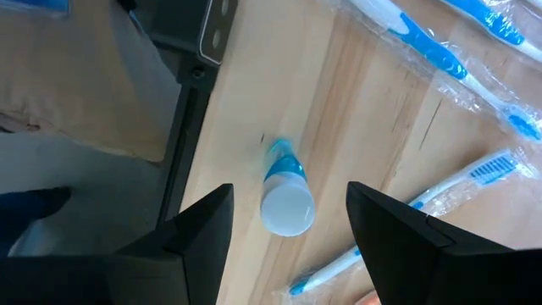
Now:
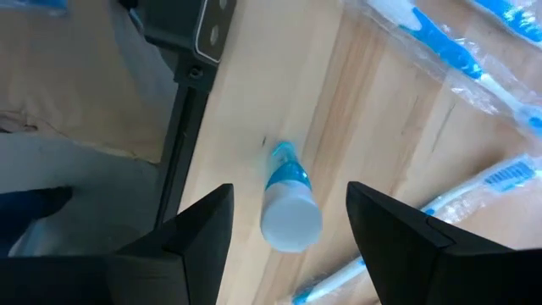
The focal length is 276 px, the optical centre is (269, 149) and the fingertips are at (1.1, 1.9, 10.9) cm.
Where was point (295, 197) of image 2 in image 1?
[292, 186]
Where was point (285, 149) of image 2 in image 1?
[283, 145]
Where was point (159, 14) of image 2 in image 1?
[165, 20]
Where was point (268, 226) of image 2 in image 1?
[267, 213]
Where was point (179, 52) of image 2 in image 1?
[183, 55]
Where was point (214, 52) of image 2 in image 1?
[216, 54]
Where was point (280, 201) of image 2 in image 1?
[278, 189]
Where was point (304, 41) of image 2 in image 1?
[299, 44]
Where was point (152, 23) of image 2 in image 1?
[158, 29]
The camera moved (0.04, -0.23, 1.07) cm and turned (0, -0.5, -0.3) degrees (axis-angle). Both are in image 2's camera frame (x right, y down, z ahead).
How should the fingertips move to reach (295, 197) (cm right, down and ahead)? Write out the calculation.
Same point in image 1: (292, 186)
Lens distortion: small
Corrected for the turn = (292, 186) rotated by (0, 0.5, 0.3) degrees = (294, 186)
Parallax in y = 186 - 197 = -11 px
Pixels from centre = 186 - 149 = 37 px
Depth = (focal length * move down - pixels from centre * move ahead) / parallax = (276 * (-0.23) - 37 * 1.07) / (-11) = (-63.48 - 39.59) / (-11) = -103.07 / (-11) = 9.4 cm
Right of the camera = (x - centre x) * depth / focal length = (295 - 269) * 9.4 / 276 = 0.9 cm
Down from the camera = (y - centre y) * depth / focal length = (197 - 149) * 9.4 / 276 = 1.6 cm
From the fingertips = (right, down, depth) - fingertips = (0.9, 1.6, 9.4) - (1.1, 1.9, 10.9) = (-0.2, -0.3, -1.5) cm
Between the fingers? yes
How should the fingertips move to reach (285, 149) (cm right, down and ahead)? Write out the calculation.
Same point in image 1: (283, 145)
Lens distortion: small
Corrected for the turn = (283, 145) rotated by (0, 0.5, 0.3) degrees = (285, 145)
Parallax in y = 145 - 149 = -4 px, too small to triangulate
Depth by eye: about 16.6 cm
Right of the camera = (x - centre x) * depth / focal length = (285 - 269) * 16.6 / 276 = 1.0 cm
Down from the camera = (y - centre y) * depth / focal length = (149 - 149) * 16.6 / 276 = 0.0 cm
From the fingertips = (right, down, depth) - fingertips = (1.0, 0.0, 16.6) - (1.1, 1.9, 10.9) = (-0.1, -1.9, 5.7) cm
Between the fingers? no
